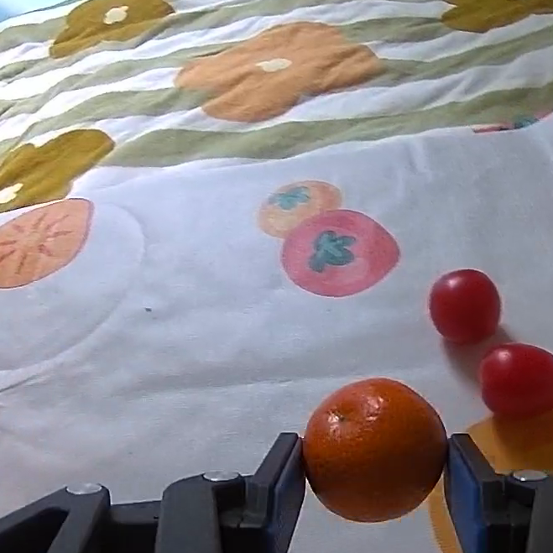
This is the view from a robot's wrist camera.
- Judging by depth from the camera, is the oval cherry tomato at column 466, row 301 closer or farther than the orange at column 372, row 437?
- farther
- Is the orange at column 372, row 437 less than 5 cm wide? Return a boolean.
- true
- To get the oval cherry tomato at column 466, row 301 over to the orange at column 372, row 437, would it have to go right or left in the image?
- left
